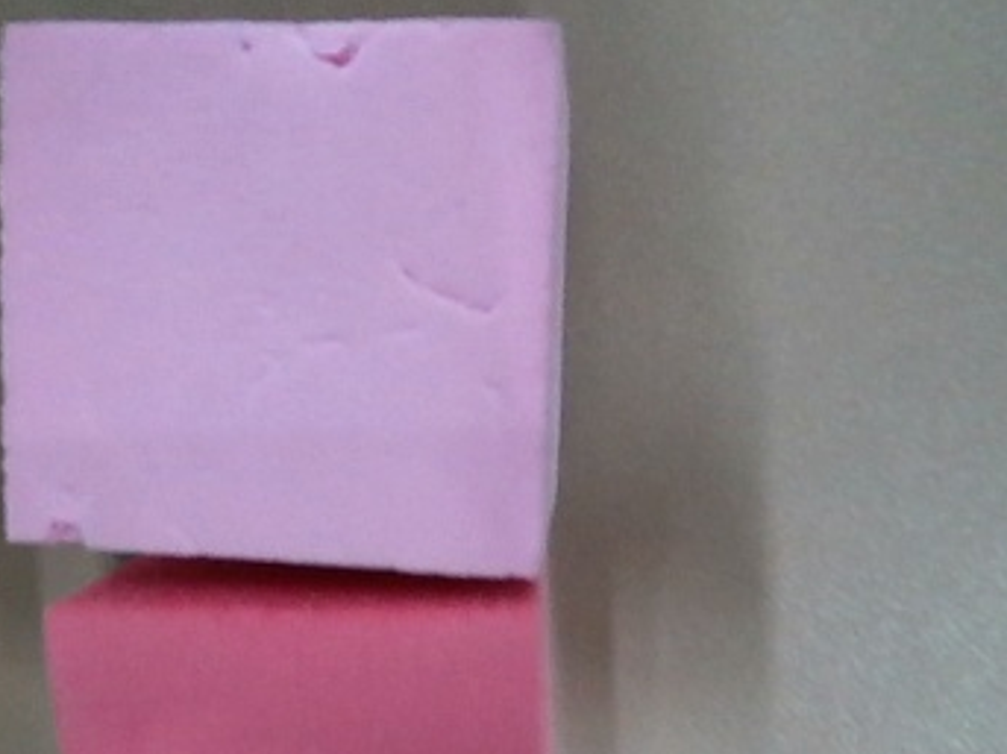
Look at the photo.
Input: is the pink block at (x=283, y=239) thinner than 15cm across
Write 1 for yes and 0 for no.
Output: 1
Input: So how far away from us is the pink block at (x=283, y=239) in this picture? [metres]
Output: Somewhere near 0.124m.
